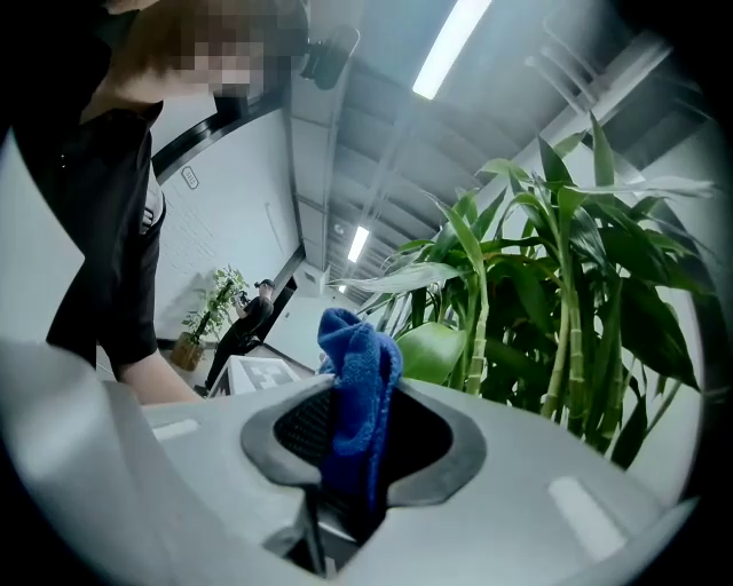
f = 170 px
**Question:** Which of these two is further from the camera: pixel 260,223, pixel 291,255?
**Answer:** pixel 291,255

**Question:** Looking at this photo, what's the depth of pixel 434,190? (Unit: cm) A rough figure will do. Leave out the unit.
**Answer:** 190

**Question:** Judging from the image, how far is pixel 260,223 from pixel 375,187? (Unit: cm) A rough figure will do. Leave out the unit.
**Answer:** 204

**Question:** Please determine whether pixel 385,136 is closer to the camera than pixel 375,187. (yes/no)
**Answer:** yes

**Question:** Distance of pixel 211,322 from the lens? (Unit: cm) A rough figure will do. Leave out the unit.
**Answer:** 189

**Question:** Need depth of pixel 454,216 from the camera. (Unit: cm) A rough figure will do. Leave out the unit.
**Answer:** 24

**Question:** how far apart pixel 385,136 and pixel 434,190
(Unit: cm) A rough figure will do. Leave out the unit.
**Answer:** 86

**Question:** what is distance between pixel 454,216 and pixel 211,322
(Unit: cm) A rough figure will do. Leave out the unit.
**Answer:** 291

